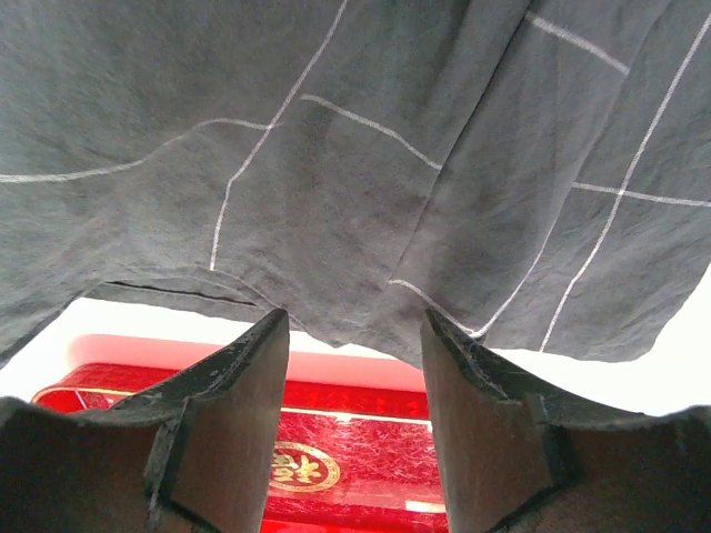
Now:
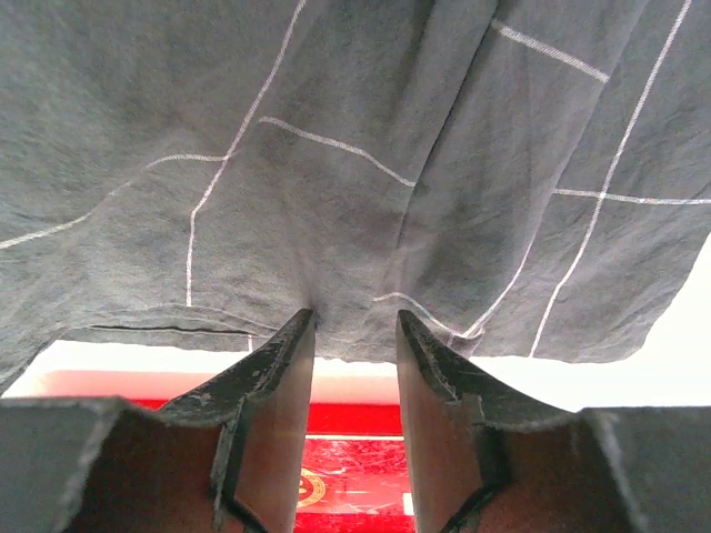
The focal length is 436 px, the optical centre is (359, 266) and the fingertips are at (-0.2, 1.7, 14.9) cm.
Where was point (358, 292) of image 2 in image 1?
[374, 270]
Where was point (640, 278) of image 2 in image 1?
[653, 277]
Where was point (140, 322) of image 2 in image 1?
[167, 282]
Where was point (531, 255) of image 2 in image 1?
[548, 247]
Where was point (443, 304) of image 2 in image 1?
[462, 298]
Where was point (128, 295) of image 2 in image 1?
[159, 253]
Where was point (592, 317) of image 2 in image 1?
[604, 314]
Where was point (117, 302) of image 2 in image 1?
[148, 259]
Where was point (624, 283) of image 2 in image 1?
[638, 282]
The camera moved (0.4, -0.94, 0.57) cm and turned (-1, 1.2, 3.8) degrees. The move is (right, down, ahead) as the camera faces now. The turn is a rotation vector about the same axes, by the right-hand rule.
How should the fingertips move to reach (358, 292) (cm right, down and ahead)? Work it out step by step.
Same point in image 1: (374, 270)
Lens distortion: small
Without the rotation = (374, 270) rotated by (1, -1.2, -3.8) degrees = (365, 262)
Parallax in y = 262 - 292 = -30 px
Pixels from centre = 262 - 266 = -4 px
Depth = (focal length * move down - pixels from centre * move ahead) / parallax = (436 * (-0.94) - (-4) * 0.57) / (-30) = (-409.84 - (-2.28)) / (-30) = -407.56 / (-30) = 13.6 cm
Right of the camera = (x - centre x) * depth / focal length = (358 - 359) * 13.6 / 436 = 0.0 cm
Down from the camera = (y - centre y) * depth / focal length = (292 - 266) * 13.6 / 436 = 0.8 cm
From the fingertips = (right, down, depth) - fingertips = (0.0, 0.8, 13.6) - (-0.2, 1.7, 14.9) = (0.2, -0.9, -1.3) cm
Between the fingers? maybe
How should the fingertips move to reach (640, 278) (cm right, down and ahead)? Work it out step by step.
Same point in image 1: (653, 277)
Lens distortion: small
Without the rotation = (653, 277) rotated by (1, -1.2, -3.8) degrees = (640, 250)
Parallax in y = 250 - 278 = -28 px
Pixels from centre = 250 - 266 = -16 px
Depth = (focal length * move down - pixels from centre * move ahead) / parallax = (436 * (-0.94) - (-16) * 0.57) / (-28) = (-409.84 - (-9.12)) / (-28) = -400.72 / (-28) = 14.3 cm
Right of the camera: about 9.4 cm
Down from the camera: about 0.4 cm
From the fingertips = (right, down, depth) - fingertips = (9.4, 0.4, 14.3) - (-0.2, 1.7, 14.9) = (9.6, -1.3, -0.6) cm
Between the fingers? no
